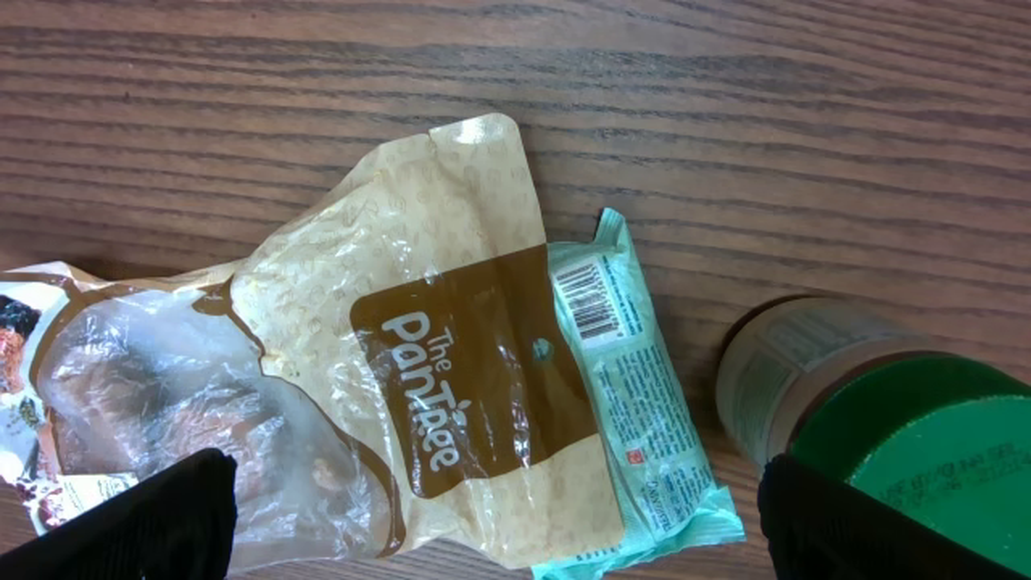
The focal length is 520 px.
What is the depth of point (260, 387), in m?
0.182
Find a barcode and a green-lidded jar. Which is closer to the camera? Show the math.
Barcode: at (577, 281), depth ≈ 17.2 cm
Green-lidded jar: at (849, 395), depth ≈ 12.9 cm
Compare the depths: 12.9 < 17.2
Closer: green-lidded jar
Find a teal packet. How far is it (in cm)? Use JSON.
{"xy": [674, 505], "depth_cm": 18.4}
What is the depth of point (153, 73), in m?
0.180
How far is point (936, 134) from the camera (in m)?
0.176
